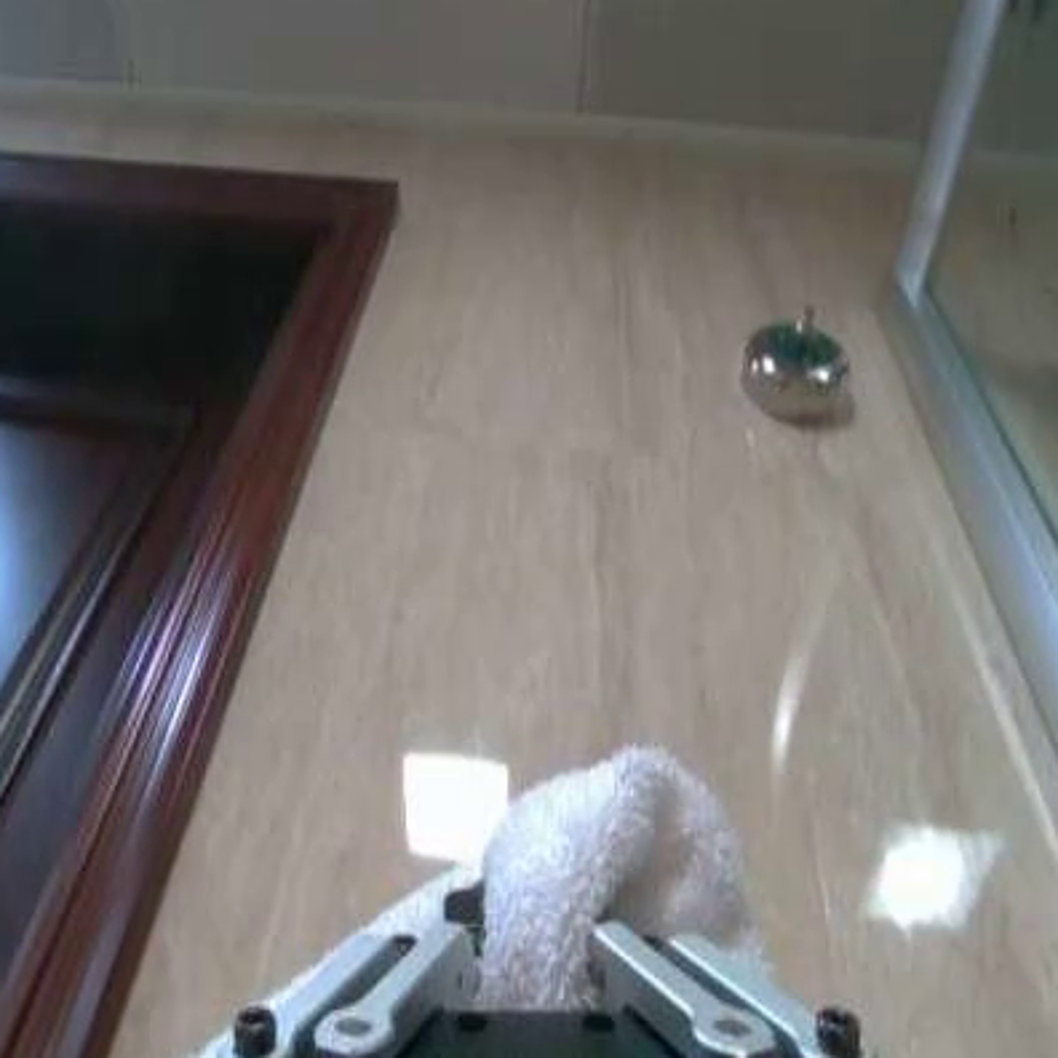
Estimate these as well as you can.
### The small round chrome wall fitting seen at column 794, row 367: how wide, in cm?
9

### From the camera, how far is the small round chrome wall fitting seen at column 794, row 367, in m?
0.72

